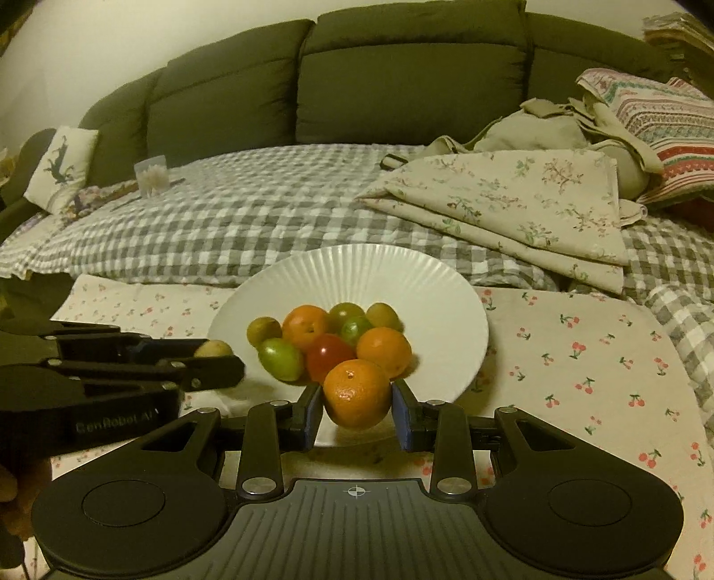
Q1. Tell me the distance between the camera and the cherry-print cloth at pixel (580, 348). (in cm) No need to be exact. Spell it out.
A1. Twenty-two centimetres

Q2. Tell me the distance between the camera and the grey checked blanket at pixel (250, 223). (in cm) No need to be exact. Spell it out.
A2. Thirty-seven centimetres

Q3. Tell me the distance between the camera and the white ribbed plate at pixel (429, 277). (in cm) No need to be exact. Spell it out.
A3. Twenty-eight centimetres

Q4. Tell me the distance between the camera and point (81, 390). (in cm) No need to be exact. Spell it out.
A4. Nine centimetres

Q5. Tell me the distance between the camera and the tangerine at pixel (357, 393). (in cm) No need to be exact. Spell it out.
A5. Thirteen centimetres

